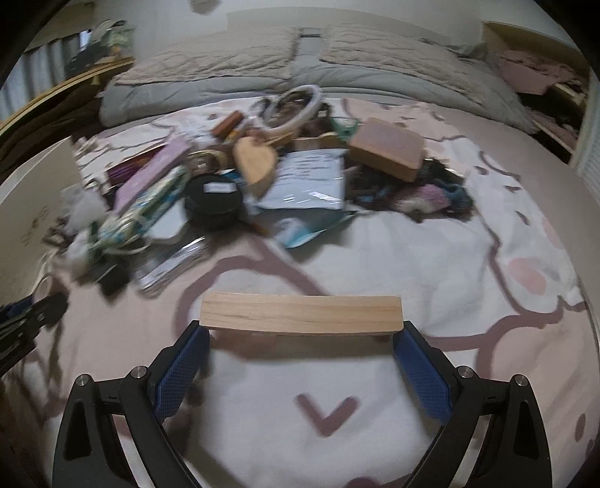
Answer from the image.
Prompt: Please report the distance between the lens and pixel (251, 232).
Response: 17.0 cm or so.

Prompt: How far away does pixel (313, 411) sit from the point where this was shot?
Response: The camera is 9.2 cm from pixel (313, 411).

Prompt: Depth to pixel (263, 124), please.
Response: Estimated at 22.6 cm.

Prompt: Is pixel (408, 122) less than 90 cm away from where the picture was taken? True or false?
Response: True.

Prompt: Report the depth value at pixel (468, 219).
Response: The depth is 17.2 cm.

